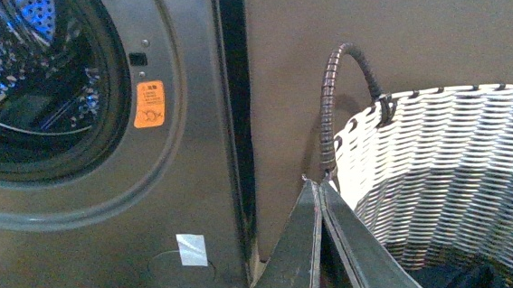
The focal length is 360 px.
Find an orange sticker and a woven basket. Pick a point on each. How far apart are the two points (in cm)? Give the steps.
Orange sticker: pixel (149, 105), depth ~ 42.5 cm
Woven basket: pixel (458, 151), depth ~ 44.9 cm
Offset in the image plane ~ 38.2 cm
Depth offset = 44.9 - 42.5 = 2.4 cm
Total distance = sqrt(offset in the image plane**2 + depth offset**2) = sqrt(38.2**2 + 2.4**2) = 38.3 cm
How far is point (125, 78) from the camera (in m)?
0.41
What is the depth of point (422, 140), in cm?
43.0
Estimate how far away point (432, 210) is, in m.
0.50
